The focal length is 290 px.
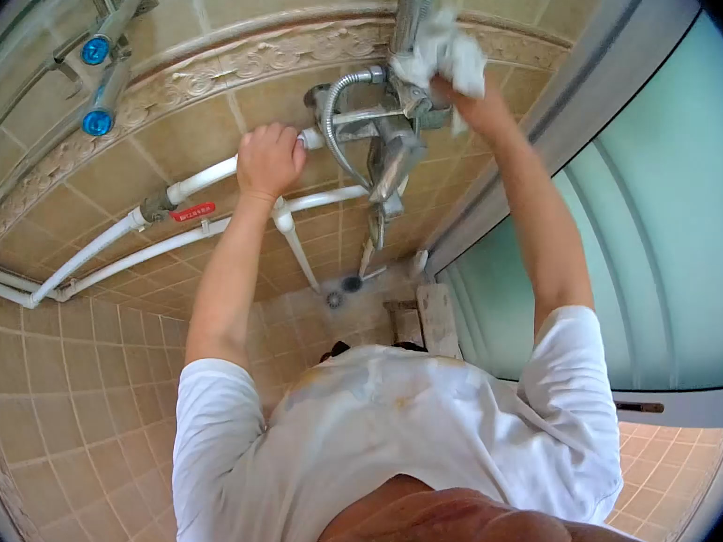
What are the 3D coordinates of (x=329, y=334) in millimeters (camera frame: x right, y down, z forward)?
(-154, 309, 1370)

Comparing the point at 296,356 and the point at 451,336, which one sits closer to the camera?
the point at 451,336

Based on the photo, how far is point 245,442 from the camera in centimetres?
21.6

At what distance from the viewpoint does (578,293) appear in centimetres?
25.4

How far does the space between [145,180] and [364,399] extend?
0.464m

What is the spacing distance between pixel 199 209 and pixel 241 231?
89 mm

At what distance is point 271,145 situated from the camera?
13.95 inches

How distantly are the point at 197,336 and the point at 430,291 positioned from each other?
0.852 metres

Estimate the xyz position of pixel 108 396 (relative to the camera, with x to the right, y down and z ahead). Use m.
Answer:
(-0.811, 0.406, 0.581)

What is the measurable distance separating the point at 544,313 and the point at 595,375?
10.9 centimetres

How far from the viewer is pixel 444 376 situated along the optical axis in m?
0.285

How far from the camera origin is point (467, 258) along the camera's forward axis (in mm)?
1022

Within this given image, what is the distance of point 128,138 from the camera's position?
26.0 centimetres

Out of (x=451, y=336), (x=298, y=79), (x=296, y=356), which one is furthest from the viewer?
(x=296, y=356)

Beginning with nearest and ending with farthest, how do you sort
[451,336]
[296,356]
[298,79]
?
[298,79]
[451,336]
[296,356]

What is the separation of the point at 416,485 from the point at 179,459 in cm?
20.9

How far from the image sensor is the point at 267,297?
1.310 meters

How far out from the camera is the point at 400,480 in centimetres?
16.4

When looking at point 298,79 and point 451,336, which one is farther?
point 451,336

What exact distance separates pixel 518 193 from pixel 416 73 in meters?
0.174

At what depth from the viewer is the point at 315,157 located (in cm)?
52.2

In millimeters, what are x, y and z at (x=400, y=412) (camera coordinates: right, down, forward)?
(38, 134, 247)
